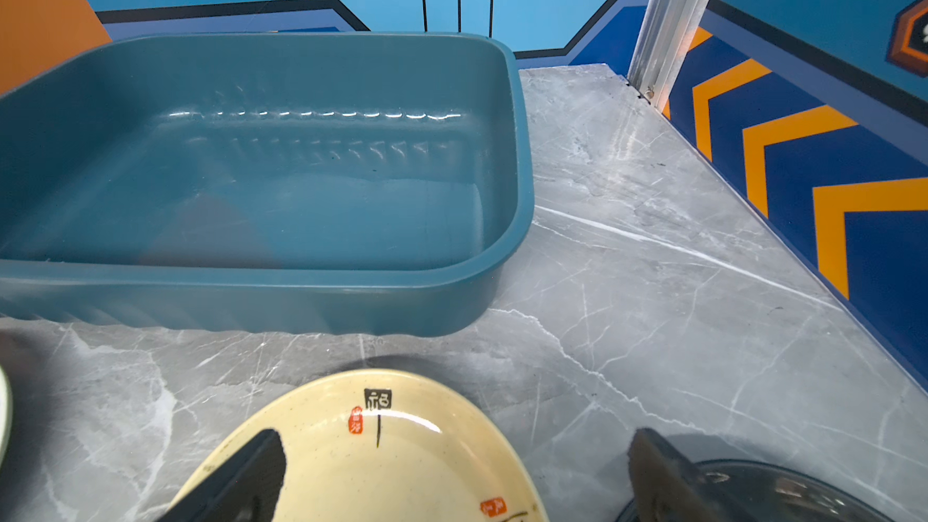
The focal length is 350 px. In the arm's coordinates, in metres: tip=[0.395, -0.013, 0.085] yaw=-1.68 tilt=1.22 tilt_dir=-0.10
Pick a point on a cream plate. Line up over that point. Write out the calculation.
Cream plate: pixel (398, 485)
Spot straight below the gripper: (455, 503)
Gap right in the image: about -0.025 m
Gap up in the image: about 0.006 m
Image right, in the arm's axes = (cos(yaw), sin(yaw)) = (cos(-1.68), sin(-1.68)) = (-0.109, -0.994)
Image up, in the arm's axes = (-sin(yaw), cos(yaw)) = (0.994, -0.109)
Move = gap right * image right + gap up * image up = -0.025 * (-0.109, -0.994) + 0.006 * (0.994, -0.109) = (0.009, 0.024) m
Target = tip + move = (0.395, -0.013) + (0.009, 0.024) = (0.404, 0.011) m
Length of the move = sqrt(0.009^2 + 0.024^2) = 0.026 m
Lined up before moving (within 0.02 m)? 0.026 >= 0.02, so no
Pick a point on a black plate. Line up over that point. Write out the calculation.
Black plate: pixel (780, 512)
Spot straight below the gripper: (455, 503)
Gap right in the image: about 0.123 m
Gap up in the image: about -0.007 m
Image right, in the arm's axes = (cos(yaw), sin(yaw)) = (cos(-1.68), sin(-1.68)) = (-0.109, -0.994)
Image up, in the arm's axes = (-sin(yaw), cos(yaw)) = (0.994, -0.109)
Move = gap right * image right + gap up * image up = 0.123 * (-0.109, -0.994) + (-0.007) * (0.994, -0.109) = (-0.020, -0.121) m
Target = tip + move = (0.395, -0.013) + (-0.020, -0.121) = (0.375, -0.134) m
Length of the move = sqrt((-0.020)^2 + (-0.121)^2) = 0.123 m
Lined up before moving (within 0.02 m)? 0.123 >= 0.02, so no
